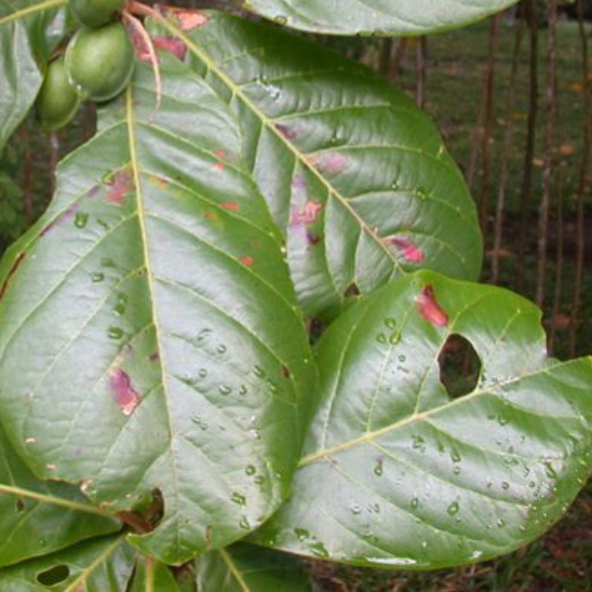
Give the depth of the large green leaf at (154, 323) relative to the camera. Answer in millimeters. Somewhere near 868 millimetres.
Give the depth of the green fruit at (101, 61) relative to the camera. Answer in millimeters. Somewhere near 929 millimetres.
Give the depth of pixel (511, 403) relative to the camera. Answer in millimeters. Somewhere near 931 millimetres.
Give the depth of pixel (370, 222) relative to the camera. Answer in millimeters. Somewhere near 961 millimetres.
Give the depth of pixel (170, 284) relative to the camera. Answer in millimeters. Somewhere near 880 millimetres.
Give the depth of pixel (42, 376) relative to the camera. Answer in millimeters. Somewhere near 858 millimetres.
